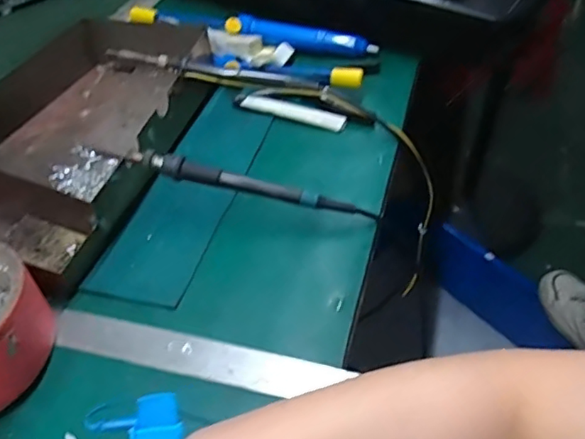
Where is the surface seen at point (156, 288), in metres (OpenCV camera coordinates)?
(-0.108, 0.054, 0.450)

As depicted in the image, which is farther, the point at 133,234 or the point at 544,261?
the point at 544,261

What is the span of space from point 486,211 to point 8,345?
51.19 inches

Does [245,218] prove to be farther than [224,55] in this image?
No

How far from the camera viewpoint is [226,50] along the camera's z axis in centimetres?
66.2

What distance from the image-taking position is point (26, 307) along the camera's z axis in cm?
38.9

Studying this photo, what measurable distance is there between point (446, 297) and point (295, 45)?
0.80m

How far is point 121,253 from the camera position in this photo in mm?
482

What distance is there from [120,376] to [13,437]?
0.247 ft

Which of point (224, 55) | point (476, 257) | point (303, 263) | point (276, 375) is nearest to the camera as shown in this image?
point (276, 375)

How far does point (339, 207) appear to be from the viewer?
0.48m

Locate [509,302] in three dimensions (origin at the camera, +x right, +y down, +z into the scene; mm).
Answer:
(454, 174, 1176)

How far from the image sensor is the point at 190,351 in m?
0.41

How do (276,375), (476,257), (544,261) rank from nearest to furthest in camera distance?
(276,375) → (476,257) → (544,261)

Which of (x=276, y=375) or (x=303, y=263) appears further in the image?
(x=303, y=263)

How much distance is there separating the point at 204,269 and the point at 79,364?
0.12 metres

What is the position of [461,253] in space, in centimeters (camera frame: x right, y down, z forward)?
(37.0, 7.4, 122.9)

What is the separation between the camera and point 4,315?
14.25 inches

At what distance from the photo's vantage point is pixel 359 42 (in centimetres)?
68.6

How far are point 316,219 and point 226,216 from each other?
0.257 ft

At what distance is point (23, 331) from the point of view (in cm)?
38.1

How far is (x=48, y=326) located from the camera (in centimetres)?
41.8

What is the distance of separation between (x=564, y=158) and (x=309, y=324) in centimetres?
147.4
